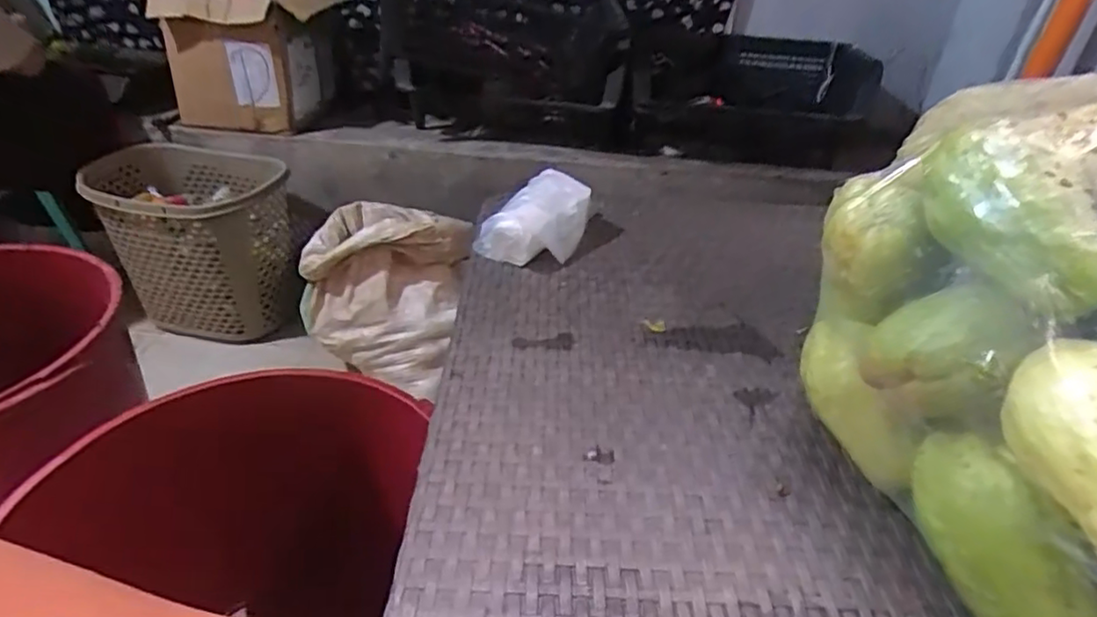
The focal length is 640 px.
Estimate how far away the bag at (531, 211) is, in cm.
71.6
